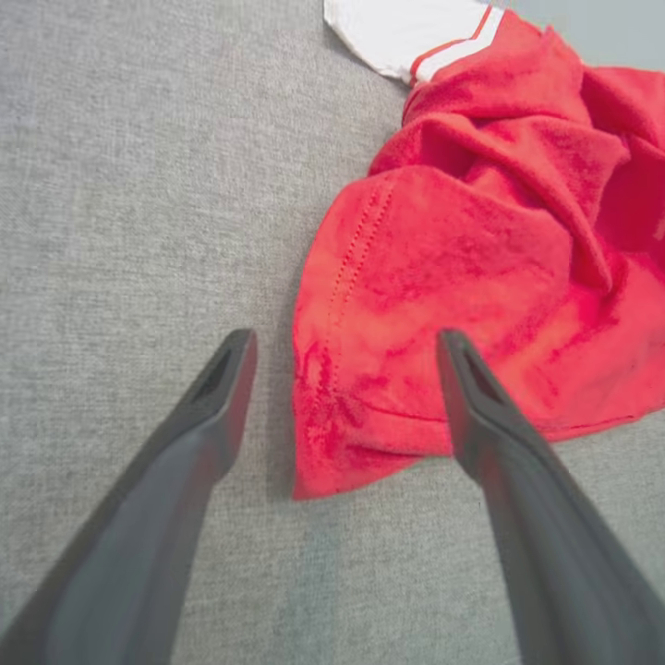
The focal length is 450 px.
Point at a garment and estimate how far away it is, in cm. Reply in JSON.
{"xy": [526, 249], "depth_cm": 17.1}
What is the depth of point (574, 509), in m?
0.062
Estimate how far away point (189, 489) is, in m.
0.072
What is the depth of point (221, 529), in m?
0.126
